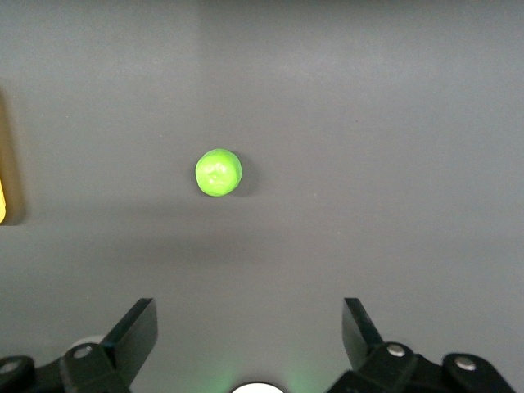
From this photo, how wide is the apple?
About 80 mm.
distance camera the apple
About 494 mm.
